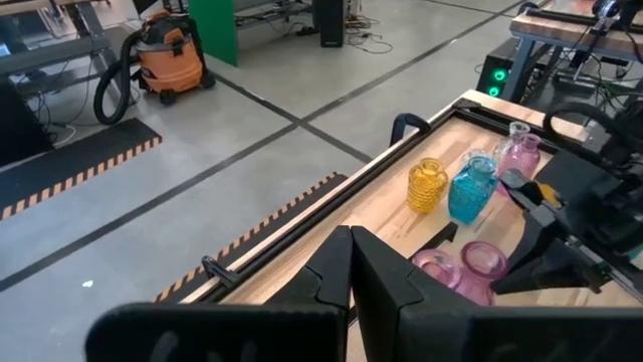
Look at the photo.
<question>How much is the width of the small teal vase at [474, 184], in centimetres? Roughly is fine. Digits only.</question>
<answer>7</answer>
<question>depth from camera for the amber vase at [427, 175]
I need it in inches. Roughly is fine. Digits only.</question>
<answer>23</answer>
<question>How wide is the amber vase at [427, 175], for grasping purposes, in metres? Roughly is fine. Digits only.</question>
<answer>0.07</answer>
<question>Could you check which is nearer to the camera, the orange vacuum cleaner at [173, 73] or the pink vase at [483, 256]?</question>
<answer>pink vase</answer>
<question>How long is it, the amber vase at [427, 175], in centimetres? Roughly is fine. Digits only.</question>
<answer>11</answer>
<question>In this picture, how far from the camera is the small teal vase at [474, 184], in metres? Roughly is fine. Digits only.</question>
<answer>0.56</answer>
